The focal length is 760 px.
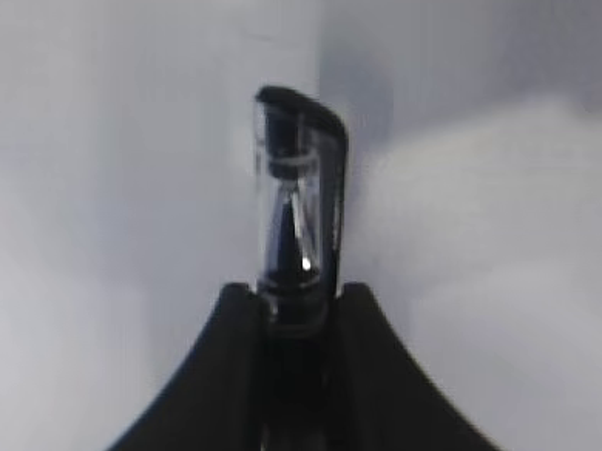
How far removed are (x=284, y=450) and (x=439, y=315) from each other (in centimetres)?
4.0

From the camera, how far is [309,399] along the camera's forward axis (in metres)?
0.111

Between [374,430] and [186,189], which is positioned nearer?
[374,430]

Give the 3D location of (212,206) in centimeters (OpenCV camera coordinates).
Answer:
(-1.5, -0.3, 12.8)

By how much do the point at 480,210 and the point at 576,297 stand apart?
0.025 metres

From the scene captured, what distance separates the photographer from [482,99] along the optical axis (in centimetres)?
11.8

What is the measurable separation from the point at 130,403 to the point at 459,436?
3.33 inches

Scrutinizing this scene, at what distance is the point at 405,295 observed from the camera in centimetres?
13.6

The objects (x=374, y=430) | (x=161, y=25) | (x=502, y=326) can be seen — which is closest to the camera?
(x=374, y=430)

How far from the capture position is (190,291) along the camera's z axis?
0.136 metres

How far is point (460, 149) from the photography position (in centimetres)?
12.2

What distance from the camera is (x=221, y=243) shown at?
13.1cm

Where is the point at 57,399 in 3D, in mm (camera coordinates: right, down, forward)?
(-46, 32, 147)

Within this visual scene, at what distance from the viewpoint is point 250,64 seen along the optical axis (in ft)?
0.381

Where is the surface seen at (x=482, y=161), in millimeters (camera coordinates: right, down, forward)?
(30, -10, 123)

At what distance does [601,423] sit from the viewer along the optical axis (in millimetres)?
148

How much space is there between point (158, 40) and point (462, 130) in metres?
0.050

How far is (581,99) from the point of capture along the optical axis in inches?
4.65

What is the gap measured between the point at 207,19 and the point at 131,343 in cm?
6.2

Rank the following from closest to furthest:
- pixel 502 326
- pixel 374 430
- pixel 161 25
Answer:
pixel 374 430 → pixel 161 25 → pixel 502 326

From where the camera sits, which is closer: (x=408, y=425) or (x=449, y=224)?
(x=408, y=425)
